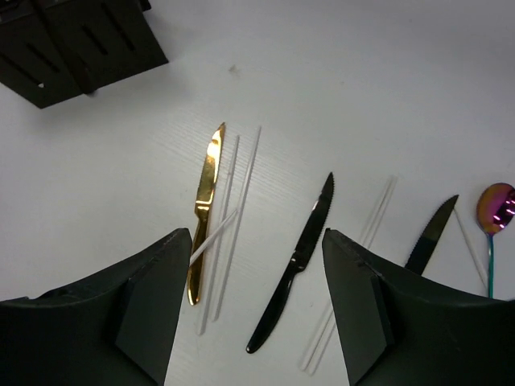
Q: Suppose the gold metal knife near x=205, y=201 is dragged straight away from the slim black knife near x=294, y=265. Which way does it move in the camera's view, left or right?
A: Left.
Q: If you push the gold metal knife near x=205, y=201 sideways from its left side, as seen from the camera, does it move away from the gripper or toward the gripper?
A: Toward the gripper.
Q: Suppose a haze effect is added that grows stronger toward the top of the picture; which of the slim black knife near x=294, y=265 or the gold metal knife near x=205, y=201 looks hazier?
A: The gold metal knife.
